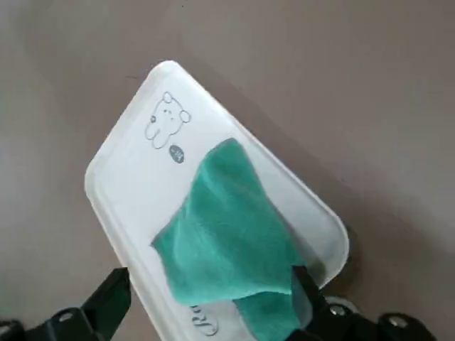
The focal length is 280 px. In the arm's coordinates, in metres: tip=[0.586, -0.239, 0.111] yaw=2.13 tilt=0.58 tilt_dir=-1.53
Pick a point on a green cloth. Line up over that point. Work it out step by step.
Green cloth: pixel (225, 248)
Where the gripper would land: (260, 253)
Offset right in the picture: about -0.030 m
Offset up in the picture: about 0.003 m
Picture right, in the arm's axes = (cos(yaw), sin(yaw)) = (cos(2.13), sin(2.13)) = (-0.531, 0.848)
Picture up, in the arm's axes = (-sin(yaw), cos(yaw)) = (-0.848, -0.531)
Move = offset right * picture right + offset up * picture up = -0.030 * (-0.531, 0.848) + 0.003 * (-0.848, -0.531) = (0.013, -0.027) m
Target = tip + move = (0.586, -0.239) + (0.013, -0.027) = (0.599, -0.266) m
Length of the move = sqrt(0.013^2 + (-0.027)^2) = 0.030 m
Lined up already (within 0.02 m)? 0.030 >= 0.02, so no
